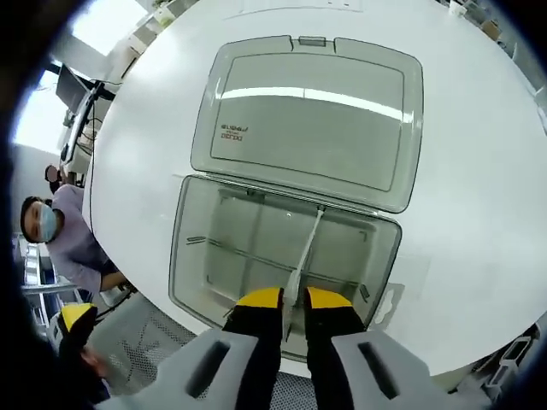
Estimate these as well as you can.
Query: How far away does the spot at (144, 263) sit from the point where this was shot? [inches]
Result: 7.6in
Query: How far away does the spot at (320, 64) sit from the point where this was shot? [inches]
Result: 3.8in
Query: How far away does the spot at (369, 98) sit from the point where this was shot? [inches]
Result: 3.8in
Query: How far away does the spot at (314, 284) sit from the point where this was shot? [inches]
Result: 5.8in
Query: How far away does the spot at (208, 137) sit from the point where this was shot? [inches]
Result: 5.1in
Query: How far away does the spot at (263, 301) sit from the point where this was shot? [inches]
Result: 3.3in
